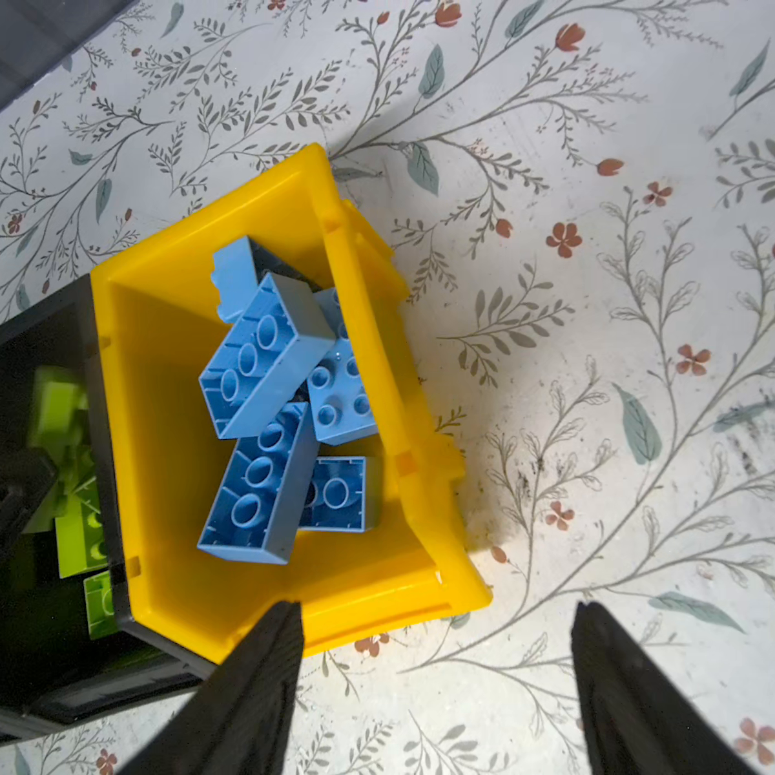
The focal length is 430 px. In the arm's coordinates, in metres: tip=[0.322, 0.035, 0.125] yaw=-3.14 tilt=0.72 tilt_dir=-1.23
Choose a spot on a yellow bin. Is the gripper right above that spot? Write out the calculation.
Yellow bin: at (374, 343)
Going straight down, the gripper lands at: (513, 549)
Gap right in the image ≈ -0.037 m
Gap up in the image ≈ 0.074 m
Image right, in the arm's axes = (cos(yaw), sin(yaw)) = (cos(-3.14), sin(-3.14)) = (-1.000, -0.002)
Image up, in the arm's axes = (-sin(yaw), cos(yaw)) = (0.002, -1.000)
Move = gap right × image right + gap up × image up = -0.037 × (-1.000, -0.002) + 0.074 × (0.002, -1.000) = (0.037, -0.074) m
Target = tip + move = (0.322, 0.035) + (0.037, -0.074) = (0.359, -0.039) m
Distance to move = √(0.037² + (-0.074)²) = 0.083 m
Lined up (within 0.02 m)? 0.083 ≥ 0.02, so no
